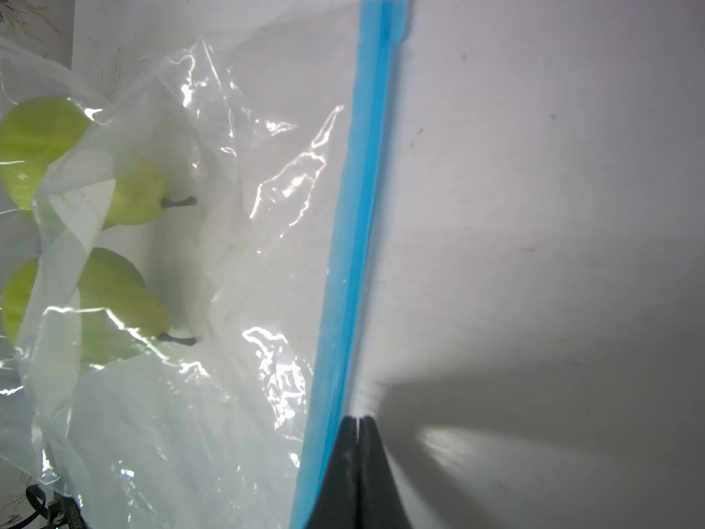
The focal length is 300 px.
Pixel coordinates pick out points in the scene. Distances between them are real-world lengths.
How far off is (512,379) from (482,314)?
17 millimetres

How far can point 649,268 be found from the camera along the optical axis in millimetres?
61

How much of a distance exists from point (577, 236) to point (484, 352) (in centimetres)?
3.4

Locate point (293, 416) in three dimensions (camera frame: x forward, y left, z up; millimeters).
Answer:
(120, 24, -57)

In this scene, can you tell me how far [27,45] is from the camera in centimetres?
50.0

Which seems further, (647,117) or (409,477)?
(409,477)

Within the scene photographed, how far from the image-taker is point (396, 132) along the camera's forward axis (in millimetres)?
94

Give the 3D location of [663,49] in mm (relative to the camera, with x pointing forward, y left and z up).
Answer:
(60, -63, 41)

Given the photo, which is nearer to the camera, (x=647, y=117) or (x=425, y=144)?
(x=647, y=117)

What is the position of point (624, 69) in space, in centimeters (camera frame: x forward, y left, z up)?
(6.4, -5.8, 3.9)

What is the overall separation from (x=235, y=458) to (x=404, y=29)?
0.173m

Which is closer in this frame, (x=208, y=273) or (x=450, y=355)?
(x=450, y=355)

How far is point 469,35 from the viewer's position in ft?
0.273

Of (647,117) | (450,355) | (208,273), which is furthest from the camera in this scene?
(208,273)

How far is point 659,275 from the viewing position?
60mm

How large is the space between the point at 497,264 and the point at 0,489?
0.847 metres

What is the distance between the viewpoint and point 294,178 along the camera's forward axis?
4.32 inches

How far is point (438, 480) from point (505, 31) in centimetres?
11.8

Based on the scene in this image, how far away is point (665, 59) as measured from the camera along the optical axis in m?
0.060

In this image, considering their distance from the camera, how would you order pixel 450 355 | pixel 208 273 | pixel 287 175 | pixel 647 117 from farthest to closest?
pixel 208 273
pixel 287 175
pixel 450 355
pixel 647 117

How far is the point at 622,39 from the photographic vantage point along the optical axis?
0.064m

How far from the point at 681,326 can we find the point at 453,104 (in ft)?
0.229

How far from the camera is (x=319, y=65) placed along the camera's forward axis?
0.105 meters
